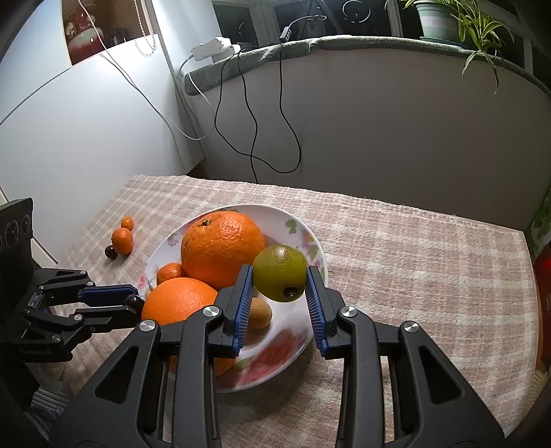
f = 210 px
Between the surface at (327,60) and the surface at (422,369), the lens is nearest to the surface at (422,369).
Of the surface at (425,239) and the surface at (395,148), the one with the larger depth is the surface at (395,148).
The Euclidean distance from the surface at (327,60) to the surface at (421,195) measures 404 mm.
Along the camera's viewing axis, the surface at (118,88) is 383 mm out.
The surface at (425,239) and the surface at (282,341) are 165 mm apart.
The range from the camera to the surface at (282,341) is 124 mm.
